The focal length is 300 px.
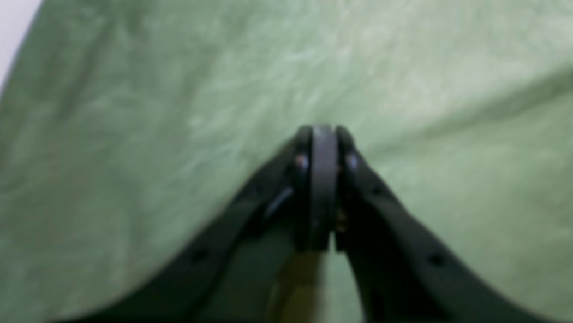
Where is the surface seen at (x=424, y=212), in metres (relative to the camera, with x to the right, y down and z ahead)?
(0.063, 0.023, 0.130)

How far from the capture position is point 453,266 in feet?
0.191

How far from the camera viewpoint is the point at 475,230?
130 millimetres

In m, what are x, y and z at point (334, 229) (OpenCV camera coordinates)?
(0.017, 0.024, 0.103)

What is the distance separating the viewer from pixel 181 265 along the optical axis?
0.205 feet

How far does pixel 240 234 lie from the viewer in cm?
7.1

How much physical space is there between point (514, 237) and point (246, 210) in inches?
5.20

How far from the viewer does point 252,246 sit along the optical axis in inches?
2.92

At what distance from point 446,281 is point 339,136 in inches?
2.52

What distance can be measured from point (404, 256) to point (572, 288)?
0.141m

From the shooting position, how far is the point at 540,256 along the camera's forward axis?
0.430 feet

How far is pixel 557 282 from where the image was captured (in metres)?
0.130

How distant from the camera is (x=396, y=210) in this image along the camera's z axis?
0.075 m

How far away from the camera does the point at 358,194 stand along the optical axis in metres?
0.084

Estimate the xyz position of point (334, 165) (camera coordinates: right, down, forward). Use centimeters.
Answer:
(1.7, 0.2, 10.2)
